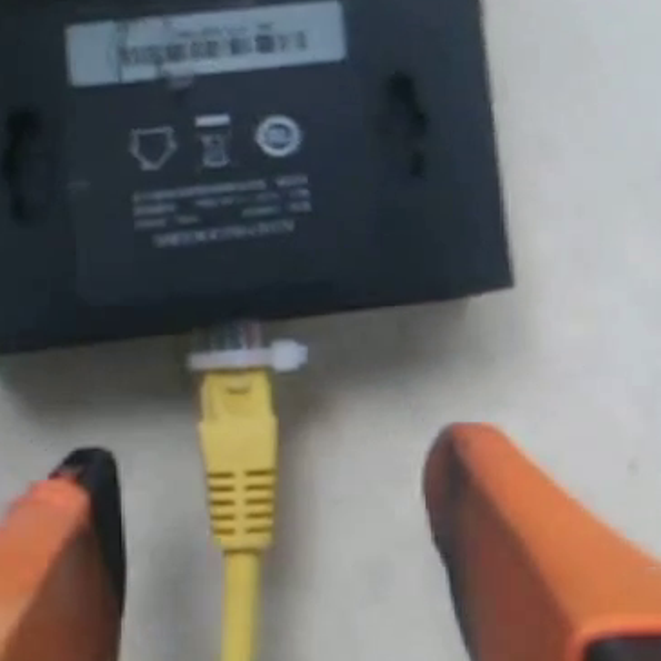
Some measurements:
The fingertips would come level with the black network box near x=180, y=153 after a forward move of 2.9 cm.
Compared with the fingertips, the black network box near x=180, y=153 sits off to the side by 1.5 cm left.
